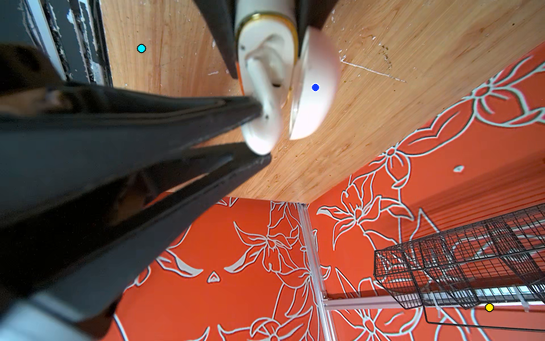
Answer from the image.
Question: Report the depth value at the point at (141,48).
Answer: 27.8 cm

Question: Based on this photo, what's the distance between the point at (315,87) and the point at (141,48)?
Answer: 32.4 cm

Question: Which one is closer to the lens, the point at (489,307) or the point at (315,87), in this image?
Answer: the point at (315,87)

